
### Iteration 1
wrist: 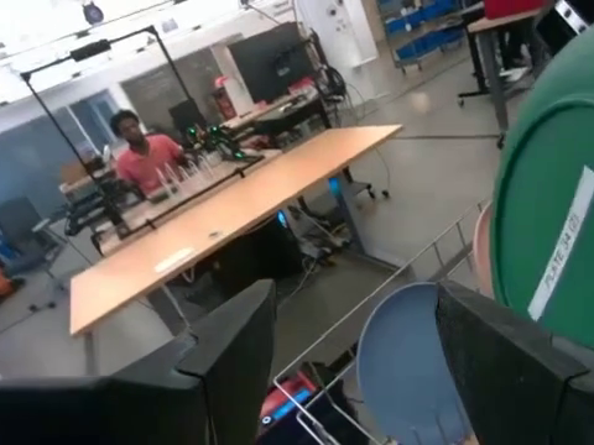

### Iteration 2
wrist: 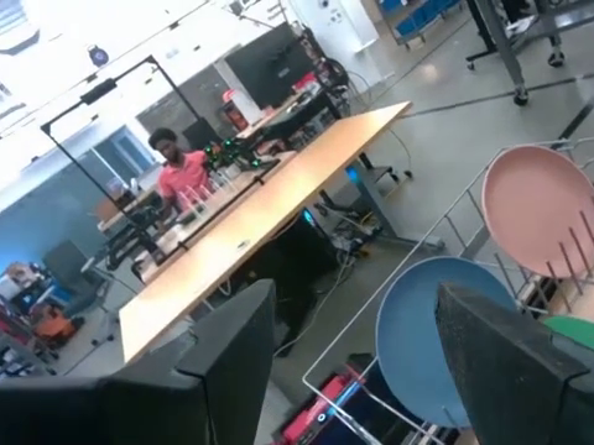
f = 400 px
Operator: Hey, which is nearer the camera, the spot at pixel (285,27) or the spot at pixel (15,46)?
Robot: The spot at pixel (285,27) is closest.
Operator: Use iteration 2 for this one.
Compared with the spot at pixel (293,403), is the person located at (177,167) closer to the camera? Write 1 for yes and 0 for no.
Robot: 0
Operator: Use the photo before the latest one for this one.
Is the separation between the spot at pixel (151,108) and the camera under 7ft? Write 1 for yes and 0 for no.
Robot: 0
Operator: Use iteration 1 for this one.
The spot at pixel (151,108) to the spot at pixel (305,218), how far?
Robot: Around 5.8ft, point to point.
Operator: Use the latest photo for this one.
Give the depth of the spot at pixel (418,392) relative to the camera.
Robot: Its depth is about 1.5ft.
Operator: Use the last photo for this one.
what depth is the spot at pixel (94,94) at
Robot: Roughly 9.1ft.
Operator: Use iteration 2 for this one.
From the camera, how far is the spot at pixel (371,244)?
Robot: I'd estimate 8.8ft.
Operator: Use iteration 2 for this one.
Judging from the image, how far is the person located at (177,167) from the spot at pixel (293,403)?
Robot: Approximately 5.8ft.
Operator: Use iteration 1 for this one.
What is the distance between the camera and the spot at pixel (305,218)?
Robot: The camera is 11.2ft from the spot at pixel (305,218).
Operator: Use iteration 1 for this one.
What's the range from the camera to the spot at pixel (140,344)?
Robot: I'd estimate 9.2ft.
